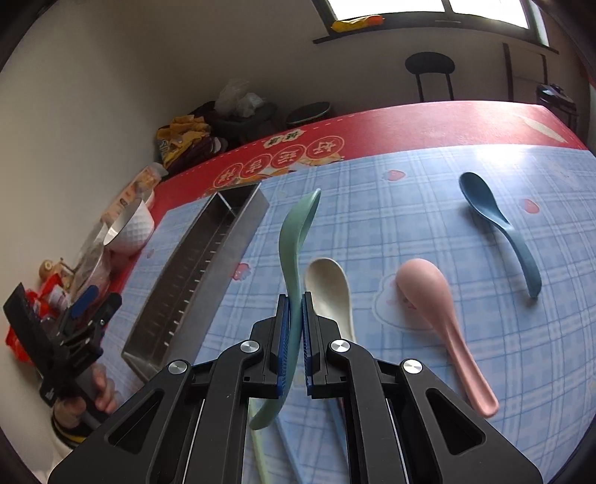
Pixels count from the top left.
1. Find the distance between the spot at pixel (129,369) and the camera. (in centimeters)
Close to 23.5 cm.
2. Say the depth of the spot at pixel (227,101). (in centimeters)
It's about 89.0 cm away.
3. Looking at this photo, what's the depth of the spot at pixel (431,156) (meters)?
About 0.257 m.
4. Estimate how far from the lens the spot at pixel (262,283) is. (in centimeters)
I'd estimate 24.0 cm.
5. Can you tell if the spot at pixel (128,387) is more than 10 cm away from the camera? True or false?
true
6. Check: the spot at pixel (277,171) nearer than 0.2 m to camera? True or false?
false
